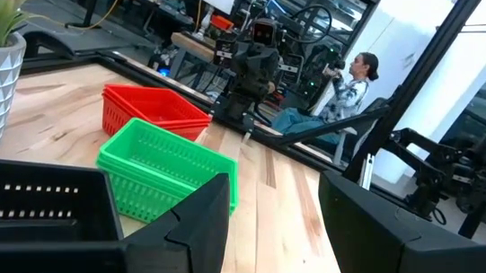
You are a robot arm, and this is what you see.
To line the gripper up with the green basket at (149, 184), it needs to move 11.1 centimeters to the left.
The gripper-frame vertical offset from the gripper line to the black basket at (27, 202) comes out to 8.2 centimeters down.
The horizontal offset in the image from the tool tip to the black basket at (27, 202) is 19.7 centimeters to the left.
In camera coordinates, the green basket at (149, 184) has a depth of 29.8 centimeters.
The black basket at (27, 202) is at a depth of 24.5 centimeters.
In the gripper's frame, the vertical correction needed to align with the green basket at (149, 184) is 9.4 centimeters down.
